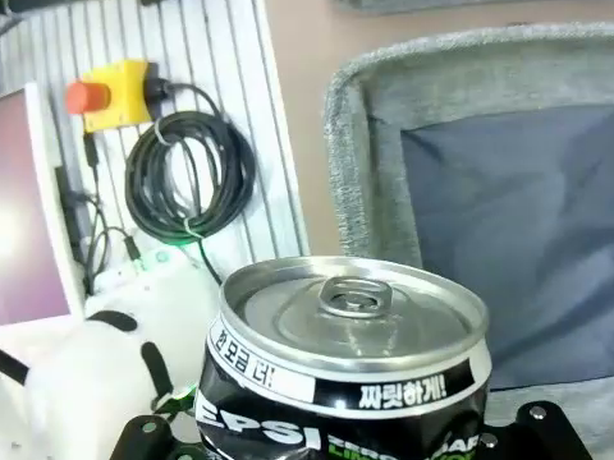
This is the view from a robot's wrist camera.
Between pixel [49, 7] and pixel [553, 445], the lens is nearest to pixel [553, 445].
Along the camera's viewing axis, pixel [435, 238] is 31 centimeters out.
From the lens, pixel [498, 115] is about 28 centimeters away.
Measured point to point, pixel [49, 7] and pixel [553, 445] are 53 centimeters apart.
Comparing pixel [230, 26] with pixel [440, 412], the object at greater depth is pixel [230, 26].
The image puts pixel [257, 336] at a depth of 9 centimeters.
